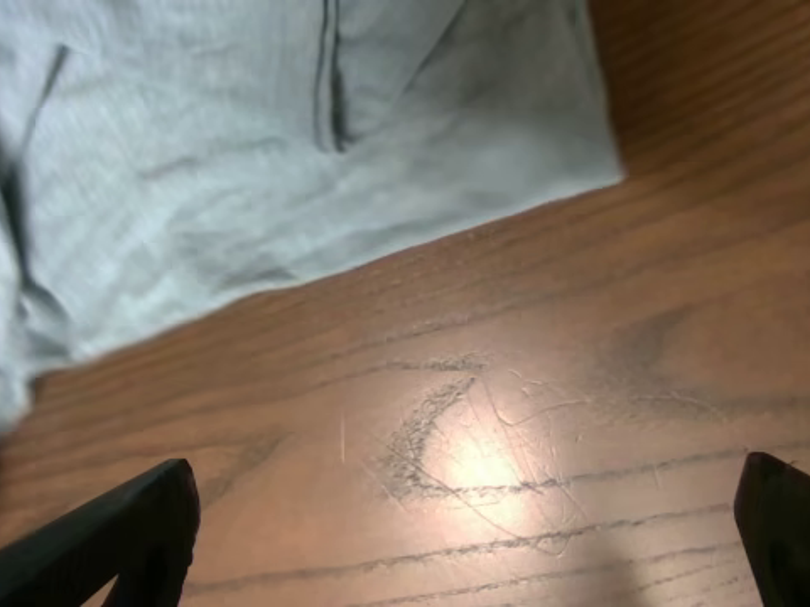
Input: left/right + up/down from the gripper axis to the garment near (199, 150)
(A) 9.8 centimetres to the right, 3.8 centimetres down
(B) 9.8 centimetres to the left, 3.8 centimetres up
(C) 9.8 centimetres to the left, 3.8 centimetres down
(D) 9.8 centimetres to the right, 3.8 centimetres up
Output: B
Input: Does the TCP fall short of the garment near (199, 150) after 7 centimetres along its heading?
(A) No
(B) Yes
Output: B
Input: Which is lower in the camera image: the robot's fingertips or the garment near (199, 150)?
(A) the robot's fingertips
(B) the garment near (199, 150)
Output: A
